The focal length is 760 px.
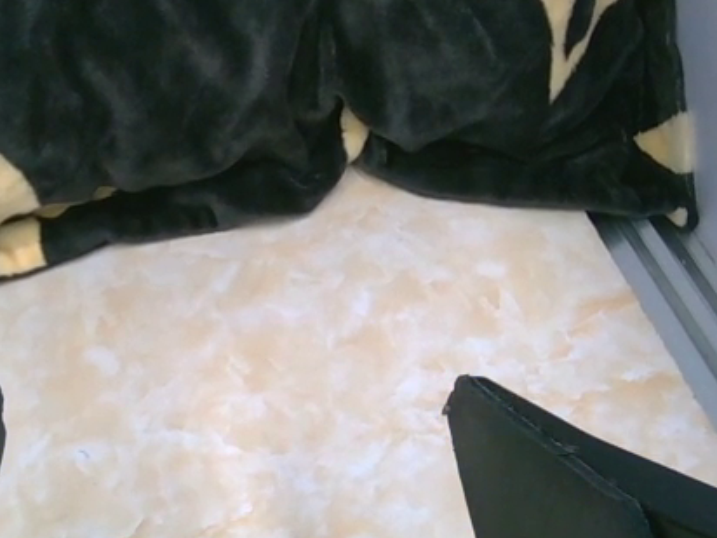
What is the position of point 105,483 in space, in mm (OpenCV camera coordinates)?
(-131, 111, 372)

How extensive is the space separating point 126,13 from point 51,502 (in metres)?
0.25

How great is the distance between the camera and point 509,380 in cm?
40.4

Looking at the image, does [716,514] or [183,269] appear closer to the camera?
[716,514]

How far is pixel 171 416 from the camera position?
39.3 centimetres

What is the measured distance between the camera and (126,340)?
42.2 centimetres

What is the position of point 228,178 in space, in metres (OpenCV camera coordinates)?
(-0.081, -0.056, 0.459)

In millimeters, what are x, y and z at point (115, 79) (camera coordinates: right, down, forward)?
(-126, -98, 378)

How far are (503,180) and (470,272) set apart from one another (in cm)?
6.5

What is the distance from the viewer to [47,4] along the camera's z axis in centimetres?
35.0

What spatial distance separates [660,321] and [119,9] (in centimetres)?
32.8

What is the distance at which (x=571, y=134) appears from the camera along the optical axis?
1.554 ft

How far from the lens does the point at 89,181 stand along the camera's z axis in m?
0.42

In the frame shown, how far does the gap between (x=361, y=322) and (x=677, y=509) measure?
0.34 meters

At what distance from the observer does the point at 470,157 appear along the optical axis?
18.68 inches

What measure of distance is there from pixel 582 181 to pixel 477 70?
3.78 inches

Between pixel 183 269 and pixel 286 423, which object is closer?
pixel 286 423

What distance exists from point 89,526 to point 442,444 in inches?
7.15

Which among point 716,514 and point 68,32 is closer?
point 716,514

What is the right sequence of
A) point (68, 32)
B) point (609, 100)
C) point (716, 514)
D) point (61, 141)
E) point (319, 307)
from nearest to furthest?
point (716, 514)
point (68, 32)
point (61, 141)
point (319, 307)
point (609, 100)

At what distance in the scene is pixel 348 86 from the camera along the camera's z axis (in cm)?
43.9

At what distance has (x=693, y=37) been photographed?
1.575 feet

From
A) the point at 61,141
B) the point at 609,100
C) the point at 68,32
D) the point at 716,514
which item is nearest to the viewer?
the point at 716,514
